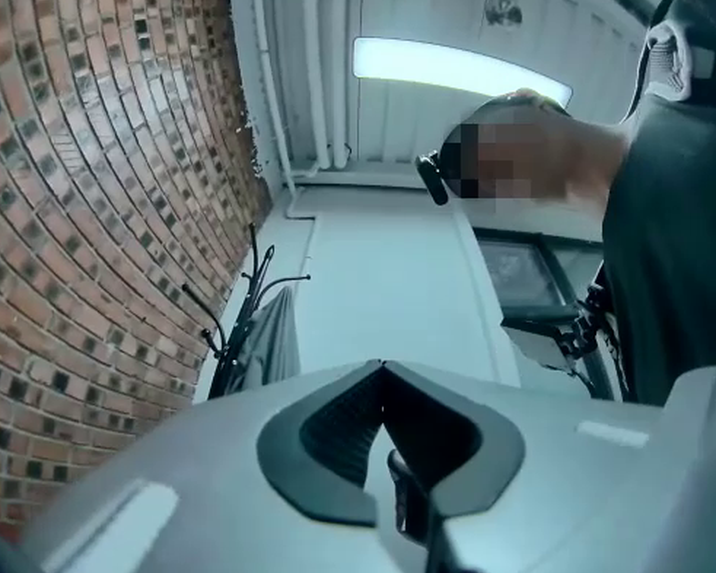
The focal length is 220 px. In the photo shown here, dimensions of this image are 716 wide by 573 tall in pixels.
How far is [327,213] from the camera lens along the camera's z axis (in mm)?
1452

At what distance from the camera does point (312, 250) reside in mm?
1259

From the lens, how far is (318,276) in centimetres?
117.4

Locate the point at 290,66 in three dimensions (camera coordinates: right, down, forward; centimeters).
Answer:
(-48.9, -142.5, 101.0)

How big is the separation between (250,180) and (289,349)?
3.596 ft

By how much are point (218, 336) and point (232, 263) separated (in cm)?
38.5

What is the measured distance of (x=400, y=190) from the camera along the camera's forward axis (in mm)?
1610

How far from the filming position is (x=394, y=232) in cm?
135.0

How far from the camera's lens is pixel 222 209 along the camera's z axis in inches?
37.58

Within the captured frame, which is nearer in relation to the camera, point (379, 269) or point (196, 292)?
point (196, 292)

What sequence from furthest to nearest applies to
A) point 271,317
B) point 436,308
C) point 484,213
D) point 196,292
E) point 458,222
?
1. point 484,213
2. point 458,222
3. point 436,308
4. point 196,292
5. point 271,317

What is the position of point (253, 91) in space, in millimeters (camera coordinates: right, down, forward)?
(-636, -1086, 915)

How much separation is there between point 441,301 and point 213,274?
1.125 metres

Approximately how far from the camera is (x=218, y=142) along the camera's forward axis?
0.802 m

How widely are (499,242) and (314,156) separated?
183.8cm

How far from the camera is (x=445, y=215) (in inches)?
56.98

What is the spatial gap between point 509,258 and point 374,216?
130.7 cm

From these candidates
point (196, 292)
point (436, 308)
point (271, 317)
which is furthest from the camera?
point (436, 308)

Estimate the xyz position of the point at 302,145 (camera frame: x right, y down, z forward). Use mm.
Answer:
(-461, -1101, 1505)

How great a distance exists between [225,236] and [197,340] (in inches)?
20.04

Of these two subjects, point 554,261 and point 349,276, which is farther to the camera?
point 554,261

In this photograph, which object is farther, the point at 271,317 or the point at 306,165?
the point at 306,165

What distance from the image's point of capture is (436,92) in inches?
42.43
